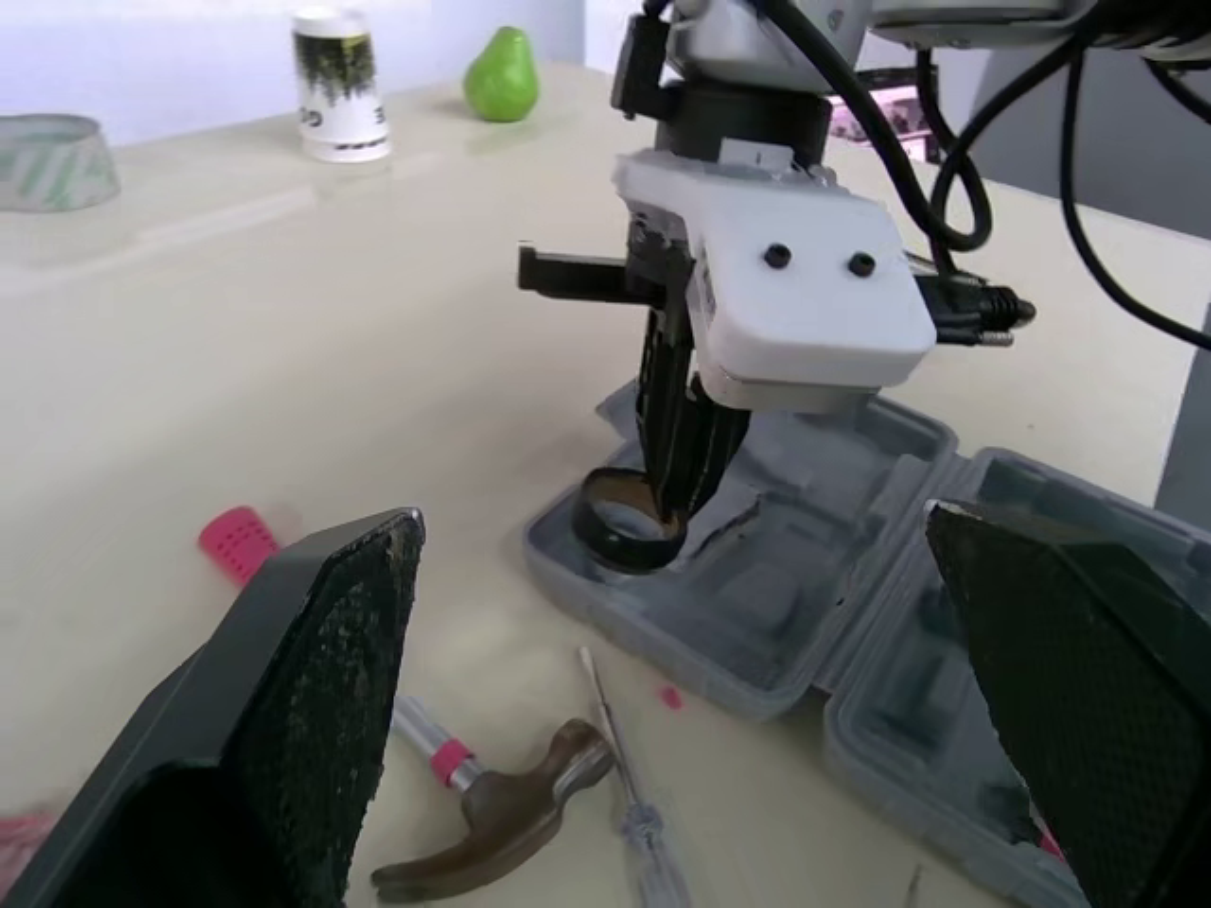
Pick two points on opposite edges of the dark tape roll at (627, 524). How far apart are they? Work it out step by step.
True size ≈ 4.2 cm
Edge pixels: (585, 480), (666, 565)
Apparent size = √((666 - 585)² + (565 - 480)²) = 117 px
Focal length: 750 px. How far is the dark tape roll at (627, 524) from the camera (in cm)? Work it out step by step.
Depth = focal length × true size / apparent size = 750 × 4.2 / 117 = 26.9 cm
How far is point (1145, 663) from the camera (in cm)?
6.2
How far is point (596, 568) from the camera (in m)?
0.28
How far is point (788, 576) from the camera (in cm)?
29.0
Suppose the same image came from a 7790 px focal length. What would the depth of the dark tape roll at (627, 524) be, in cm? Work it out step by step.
Depth = focal length × true size / apparent size = 7790 × 4.2 / 117 = 279.6 cm
